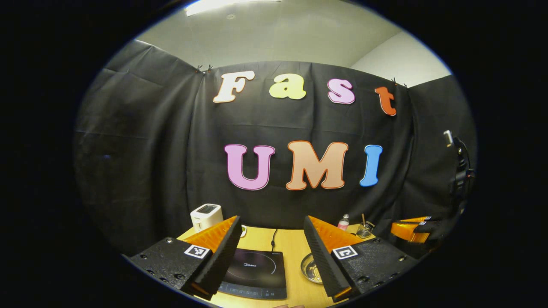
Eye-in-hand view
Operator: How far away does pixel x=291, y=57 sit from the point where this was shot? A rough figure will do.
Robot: 1.12m
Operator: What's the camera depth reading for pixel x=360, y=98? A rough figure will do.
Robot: 0.72m
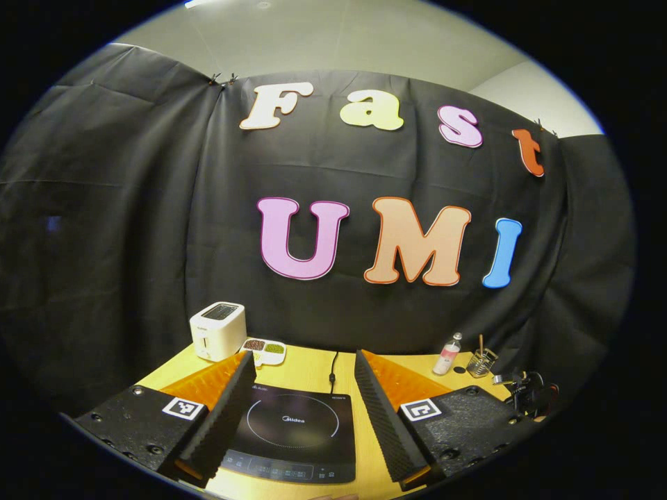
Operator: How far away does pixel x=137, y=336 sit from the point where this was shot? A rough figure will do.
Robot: 0.52m
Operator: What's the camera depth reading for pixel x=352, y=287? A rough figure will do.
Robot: 0.75m
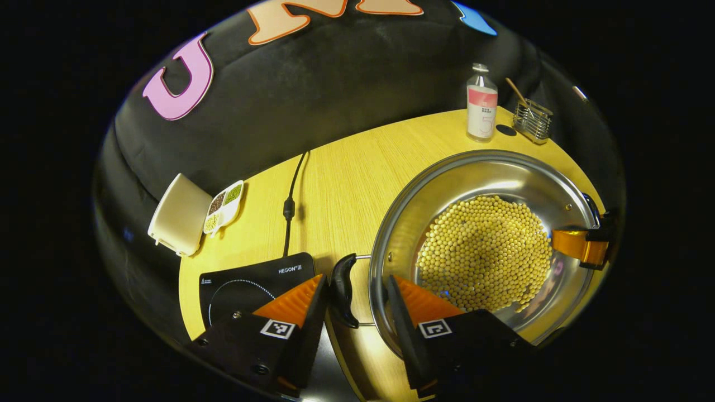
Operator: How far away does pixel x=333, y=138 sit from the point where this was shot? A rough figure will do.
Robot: 0.42m
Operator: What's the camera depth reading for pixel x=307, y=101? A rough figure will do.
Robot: 0.32m
